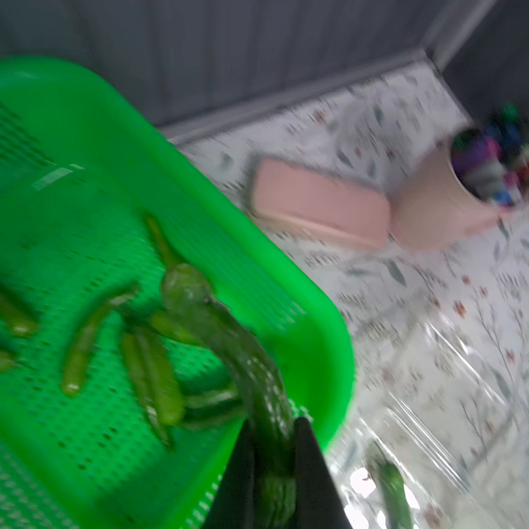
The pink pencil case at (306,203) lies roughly 26.9 cm from the fingertips.
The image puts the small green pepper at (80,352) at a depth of 26.0 cm.
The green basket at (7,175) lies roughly 33.9 cm from the fingertips.
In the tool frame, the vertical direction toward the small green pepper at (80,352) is down.
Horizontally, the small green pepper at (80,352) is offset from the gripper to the left.
